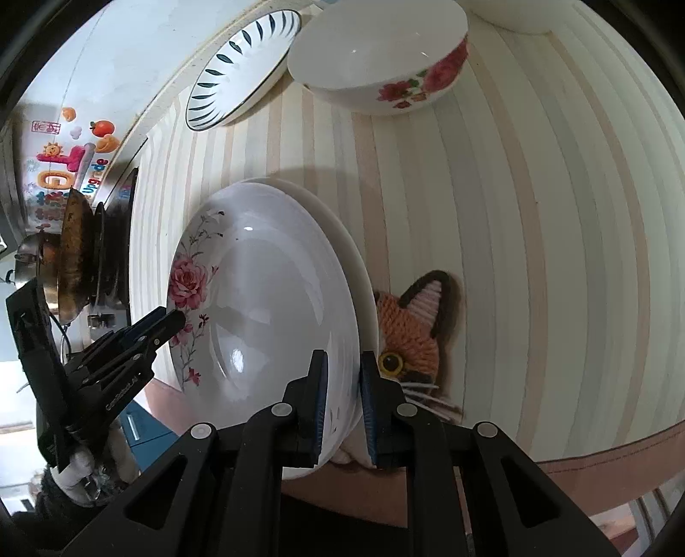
<question>Which one's nearer, point (170, 423) or point (444, 252)? Tell me briefly.</question>
<answer>Point (444, 252) sits closer.</answer>
<question>Measure point (444, 252) to point (170, 423), straight line. Tell me briefly.</question>
<answer>About 44.4 centimeters.</answer>
<question>Tell me if point (243, 191) is nearer to the camera than 10 centimeters.</question>
<answer>No</answer>
<question>What's the spatial distance between point (243, 191) and point (477, 295)? Tell me briefly.</question>
<answer>Estimated: 15.5 centimeters.</answer>
<question>is the camera less than 4.9 centimeters away from point (320, 412)</question>
<answer>No</answer>
<question>Depth to point (477, 295), please. Tell me briefly.</question>
<answer>13.3 centimeters or so.</answer>
<question>i need the depth for point (432, 261)
Tell me briefly.</question>
<answer>I'd say 14.4 centimeters.</answer>
<question>How far off is point (525, 229) from whoever took this picture? Tell me briefly.</question>
<answer>Its depth is about 11.8 centimeters.</answer>
